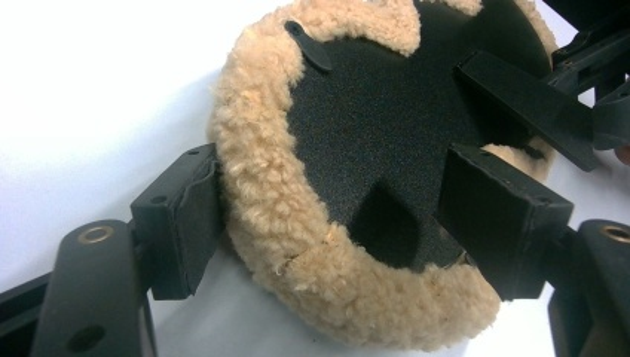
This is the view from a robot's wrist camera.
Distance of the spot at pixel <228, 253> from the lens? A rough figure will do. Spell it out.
Eighty-eight millimetres.

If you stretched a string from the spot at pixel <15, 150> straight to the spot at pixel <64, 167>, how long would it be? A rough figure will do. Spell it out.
Thirteen millimetres.

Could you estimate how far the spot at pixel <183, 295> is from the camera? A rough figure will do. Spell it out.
Seventy millimetres.

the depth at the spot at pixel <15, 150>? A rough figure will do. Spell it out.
Ninety-one millimetres.

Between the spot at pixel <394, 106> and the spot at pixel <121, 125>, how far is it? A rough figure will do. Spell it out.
Ninety-seven millimetres.

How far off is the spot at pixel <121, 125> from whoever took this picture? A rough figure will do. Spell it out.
One hundred eight millimetres.

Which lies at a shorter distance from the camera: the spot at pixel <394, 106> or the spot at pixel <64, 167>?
The spot at pixel <64, 167>.

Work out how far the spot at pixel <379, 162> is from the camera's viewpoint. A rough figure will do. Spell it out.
One hundred eight millimetres.

